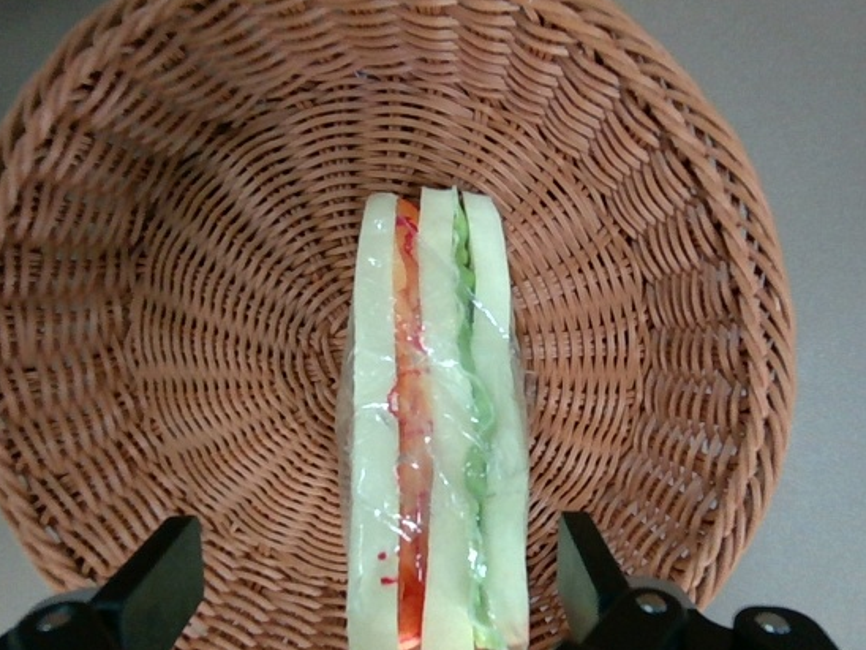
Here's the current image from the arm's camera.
Counting only the direction the gripper points, the basket at x=149, y=223 is ahead of the jaw tips by ten centimetres.
Measured in the wrist cam image, the basket at x=149, y=223's vertical distance from the end effector's aim line is eight centimetres up.
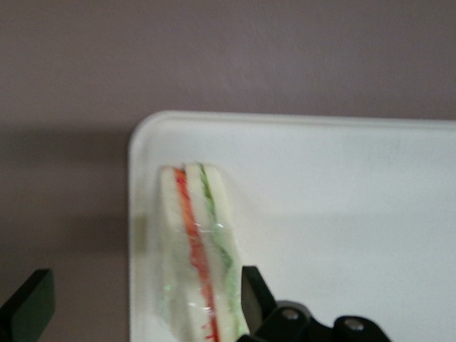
Counting only the direction the gripper points, the sandwich at x=199, y=250 is ahead of the jaw tips by seven centimetres.
